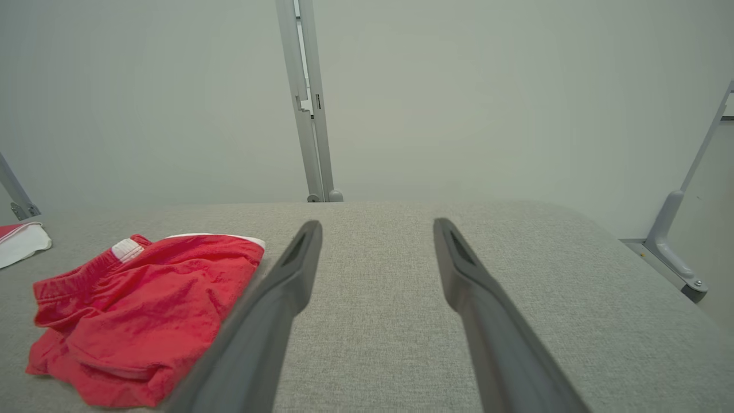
How far are pixel [598, 242] and pixel [145, 398] from each other? In centimeters, please. Tell me briefly. Approximately 50.3cm.
In terms of distance from the camera, by what margin does pixel [383, 245] exceed pixel [145, 398]? In centimeters, please. Tell me briefly. Just about 16.0cm.
How far is pixel [383, 245] from pixel [274, 241]? In centimeters, please. Tell me briefly. Close to 14.4cm.
Checking: how far is pixel [144, 288] from pixel [590, 381]? In centimeters, please. Tell me briefly. 37.2cm
Is pixel [144, 288] less than 10cm out from the lens? No.
Which is closest to the camera between pixel [590, 381] and pixel [274, 241]? Tell me briefly. Pixel [590, 381], it seems.
